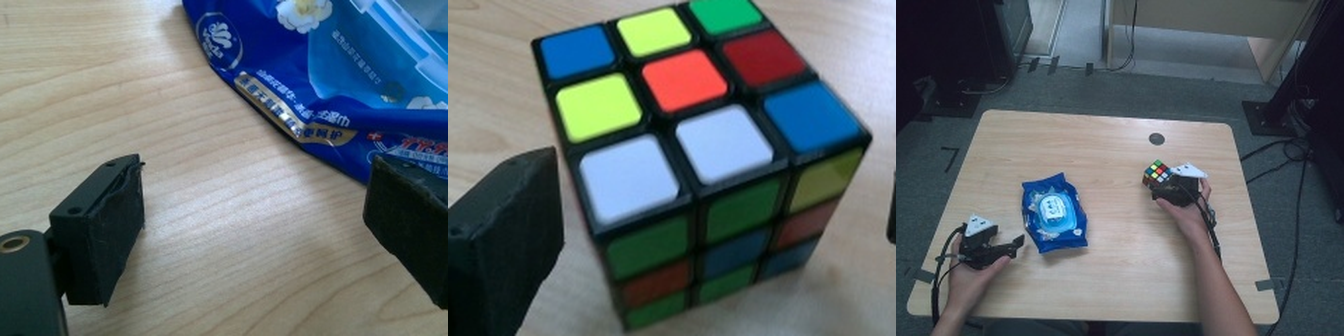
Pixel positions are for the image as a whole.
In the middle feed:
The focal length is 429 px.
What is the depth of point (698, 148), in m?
0.081
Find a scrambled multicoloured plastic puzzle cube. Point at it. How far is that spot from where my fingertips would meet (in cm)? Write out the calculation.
Where the fingertips would meet: at (723, 170), depth ≈ 11.2 cm
Scrambled multicoloured plastic puzzle cube: at (702, 154), depth ≈ 8.0 cm
Ahead = object depth - fingertip depth = 8.0 - 11.2 = -3.2 cm
Right of the fingertips ≈ -0.7 cm
Down from the fingertips ≈ -0.5 cm
Straight-line distance = √(ahead² + right² + down²) = √((-3.2)² + (-0.7)² + (-0.5)²) = 3.3 cm
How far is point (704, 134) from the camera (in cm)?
8.3
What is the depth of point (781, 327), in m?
0.114
